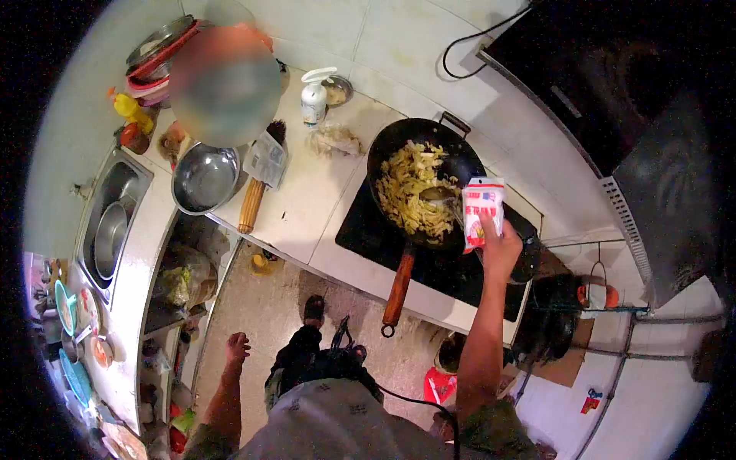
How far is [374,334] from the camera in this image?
1.432 m

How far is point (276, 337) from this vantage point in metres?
1.284

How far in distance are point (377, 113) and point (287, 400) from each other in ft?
2.766

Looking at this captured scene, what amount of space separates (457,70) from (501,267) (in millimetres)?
474

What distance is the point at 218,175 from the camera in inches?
20.60

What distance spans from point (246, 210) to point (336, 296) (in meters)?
0.945

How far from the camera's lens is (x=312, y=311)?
1350mm

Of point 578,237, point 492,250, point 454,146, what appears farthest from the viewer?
point 578,237

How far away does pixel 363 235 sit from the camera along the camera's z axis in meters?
0.605

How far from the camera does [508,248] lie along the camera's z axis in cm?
36.4

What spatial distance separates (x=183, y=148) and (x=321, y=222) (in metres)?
0.521

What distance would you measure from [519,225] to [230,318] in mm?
1710

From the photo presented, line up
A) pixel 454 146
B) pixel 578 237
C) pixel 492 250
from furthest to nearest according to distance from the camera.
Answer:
1. pixel 578 237
2. pixel 454 146
3. pixel 492 250

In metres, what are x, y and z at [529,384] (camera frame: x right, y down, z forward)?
(1.360, 1.350, 1.555)

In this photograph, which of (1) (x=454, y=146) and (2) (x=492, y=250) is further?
(1) (x=454, y=146)

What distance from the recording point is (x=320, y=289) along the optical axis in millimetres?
1349

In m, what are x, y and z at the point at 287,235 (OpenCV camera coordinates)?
(-0.258, -0.008, 0.601)

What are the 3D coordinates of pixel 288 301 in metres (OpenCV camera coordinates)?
(-0.583, 0.388, 1.344)

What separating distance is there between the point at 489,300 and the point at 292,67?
926mm

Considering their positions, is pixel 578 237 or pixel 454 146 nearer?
pixel 454 146

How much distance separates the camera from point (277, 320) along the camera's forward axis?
131.1 centimetres

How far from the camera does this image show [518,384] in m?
1.478
